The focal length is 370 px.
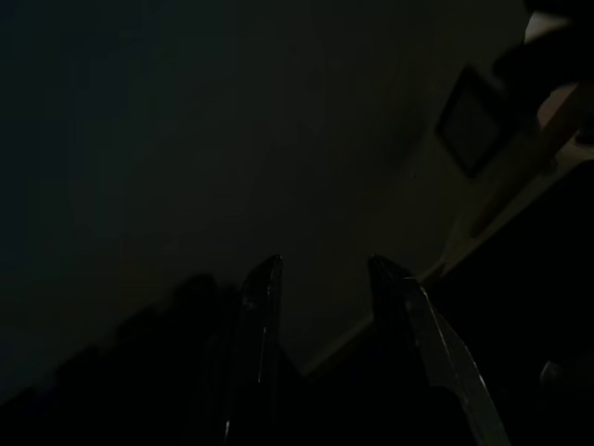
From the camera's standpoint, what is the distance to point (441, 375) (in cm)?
6.7

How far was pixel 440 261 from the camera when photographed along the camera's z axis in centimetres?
73.3

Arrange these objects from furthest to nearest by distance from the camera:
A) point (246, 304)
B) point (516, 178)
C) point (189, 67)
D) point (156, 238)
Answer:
point (516, 178), point (156, 238), point (189, 67), point (246, 304)

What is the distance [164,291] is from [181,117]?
15.2 cm

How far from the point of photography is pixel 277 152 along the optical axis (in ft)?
0.926

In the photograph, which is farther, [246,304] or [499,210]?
[499,210]

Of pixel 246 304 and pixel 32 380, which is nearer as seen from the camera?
pixel 246 304

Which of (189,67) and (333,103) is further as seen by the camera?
(333,103)

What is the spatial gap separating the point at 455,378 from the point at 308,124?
0.793 ft

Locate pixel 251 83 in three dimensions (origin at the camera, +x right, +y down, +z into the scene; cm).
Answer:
(-2.8, -8.6, 22.7)

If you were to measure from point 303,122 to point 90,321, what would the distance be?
8.58 inches

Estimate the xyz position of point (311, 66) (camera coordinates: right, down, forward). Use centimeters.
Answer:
(1.0, -10.6, 24.9)

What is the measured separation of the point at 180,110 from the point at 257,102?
52 mm

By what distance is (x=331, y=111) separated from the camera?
290 mm

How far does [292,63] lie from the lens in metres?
0.238

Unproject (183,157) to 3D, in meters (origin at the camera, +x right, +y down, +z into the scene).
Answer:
(-0.071, -0.041, 0.232)

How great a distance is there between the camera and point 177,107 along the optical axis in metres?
0.208

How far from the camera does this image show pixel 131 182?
0.725 ft

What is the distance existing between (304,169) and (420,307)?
245mm

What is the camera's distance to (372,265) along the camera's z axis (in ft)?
0.338

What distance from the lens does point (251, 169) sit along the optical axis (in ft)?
0.906

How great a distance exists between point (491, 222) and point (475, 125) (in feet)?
1.985

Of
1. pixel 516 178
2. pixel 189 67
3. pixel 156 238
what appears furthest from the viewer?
pixel 516 178
